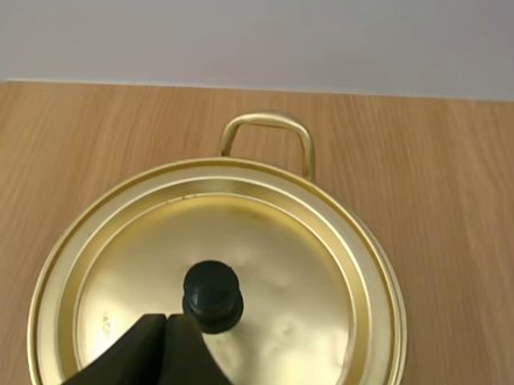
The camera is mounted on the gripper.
Q: Suppose the black knob gets packed so it sits right over the gold round lid. In the photo, does the black knob move right or left?
A: right
Q: In a mirrored, selfie-style preview of this shot, which way from the gold round lid is the black knob: left or right?
A: right
